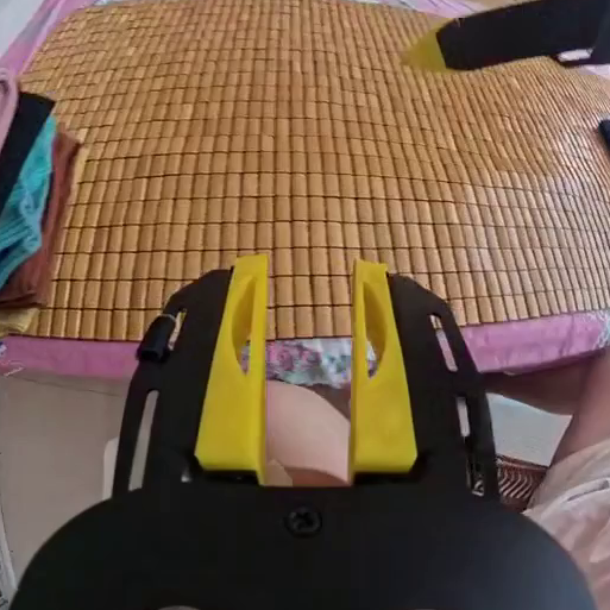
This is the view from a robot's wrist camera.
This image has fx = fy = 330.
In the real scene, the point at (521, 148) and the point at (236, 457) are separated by 76.1 cm, point to point.
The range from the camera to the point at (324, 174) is 48.4 cm.
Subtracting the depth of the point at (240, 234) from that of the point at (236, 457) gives -38.3 cm.
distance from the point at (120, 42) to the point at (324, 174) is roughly 58.2 cm
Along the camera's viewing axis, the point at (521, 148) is 55.5 cm out.
